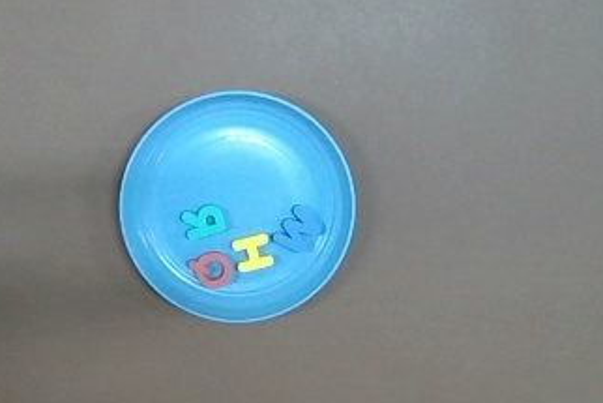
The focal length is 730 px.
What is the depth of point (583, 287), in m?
0.64
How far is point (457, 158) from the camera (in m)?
0.62
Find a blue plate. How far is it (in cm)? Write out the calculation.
Pixel: (238, 208)
Endpoints: (118, 207), (356, 207)
Apparent size = 356 - 118 = 238 px
Physical size ≈ 20.0 cm
Distance from the camera = focal length · physical size / apparent size = 730 · 20.0 / 238 = 61.3 cm
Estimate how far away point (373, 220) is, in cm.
63.4
